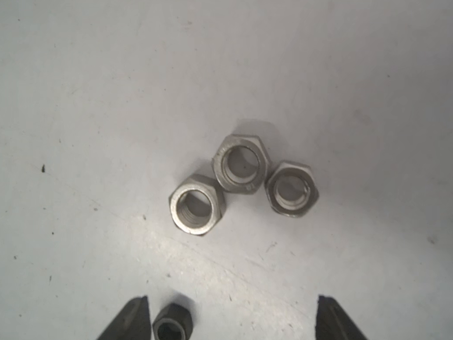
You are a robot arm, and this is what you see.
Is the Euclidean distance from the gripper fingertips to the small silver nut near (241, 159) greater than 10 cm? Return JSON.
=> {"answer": false}
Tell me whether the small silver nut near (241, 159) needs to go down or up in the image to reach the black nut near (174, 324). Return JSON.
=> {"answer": "down"}
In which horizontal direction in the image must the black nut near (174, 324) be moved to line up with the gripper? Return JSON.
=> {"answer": "right"}
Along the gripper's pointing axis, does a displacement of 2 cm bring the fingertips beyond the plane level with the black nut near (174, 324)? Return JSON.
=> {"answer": false}
